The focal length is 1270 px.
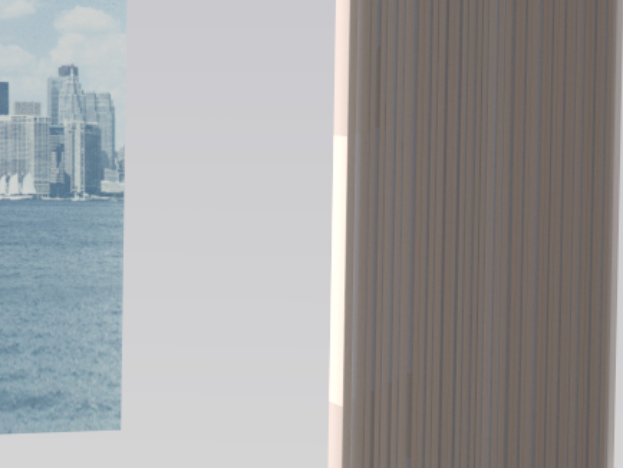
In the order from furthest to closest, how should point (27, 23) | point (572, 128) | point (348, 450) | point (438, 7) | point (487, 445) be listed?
point (27, 23) → point (572, 128) → point (487, 445) → point (438, 7) → point (348, 450)

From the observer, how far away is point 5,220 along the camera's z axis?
3138 centimetres

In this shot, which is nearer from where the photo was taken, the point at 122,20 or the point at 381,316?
the point at 381,316

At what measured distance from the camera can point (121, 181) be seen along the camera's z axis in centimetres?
3251

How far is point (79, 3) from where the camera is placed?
3197 centimetres

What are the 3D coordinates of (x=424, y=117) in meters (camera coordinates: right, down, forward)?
(0.21, -0.23, 2.49)

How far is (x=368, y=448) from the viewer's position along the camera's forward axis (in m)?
2.37

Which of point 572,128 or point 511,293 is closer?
point 511,293

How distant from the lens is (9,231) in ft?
103

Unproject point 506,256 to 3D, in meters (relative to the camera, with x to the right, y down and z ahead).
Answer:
(0.40, 0.05, 2.75)

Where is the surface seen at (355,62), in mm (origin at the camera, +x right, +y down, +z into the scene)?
(77, -307, 2304)

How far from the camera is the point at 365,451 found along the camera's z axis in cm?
237

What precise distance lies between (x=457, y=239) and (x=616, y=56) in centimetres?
83

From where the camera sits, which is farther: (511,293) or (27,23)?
(27,23)

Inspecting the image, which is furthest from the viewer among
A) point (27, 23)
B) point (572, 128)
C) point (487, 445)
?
point (27, 23)

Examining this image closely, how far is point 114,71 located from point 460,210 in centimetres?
3053

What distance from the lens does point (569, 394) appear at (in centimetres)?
301

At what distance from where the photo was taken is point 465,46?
2.60 m

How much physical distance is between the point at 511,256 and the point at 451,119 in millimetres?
373

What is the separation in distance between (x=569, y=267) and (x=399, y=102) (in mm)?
770

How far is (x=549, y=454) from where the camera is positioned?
2928mm

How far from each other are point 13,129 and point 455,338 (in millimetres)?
29940

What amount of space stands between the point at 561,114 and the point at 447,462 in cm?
85
